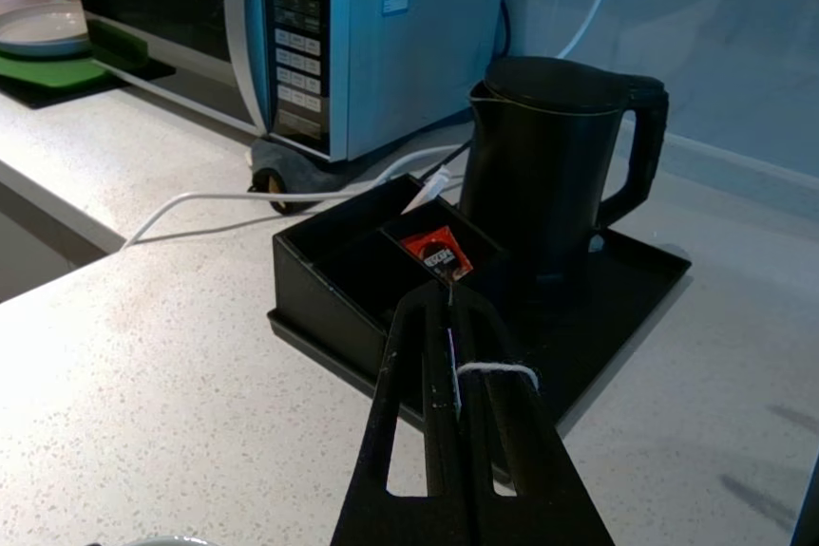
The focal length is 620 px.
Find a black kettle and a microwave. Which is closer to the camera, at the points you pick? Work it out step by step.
Black kettle: at (548, 103), depth ≈ 46.3 cm
Microwave: at (325, 66), depth ≈ 63.3 cm
Comparison: 46.3 < 63.3
Answer: black kettle
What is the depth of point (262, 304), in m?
0.551
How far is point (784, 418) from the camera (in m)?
0.488
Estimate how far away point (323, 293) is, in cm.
45.4
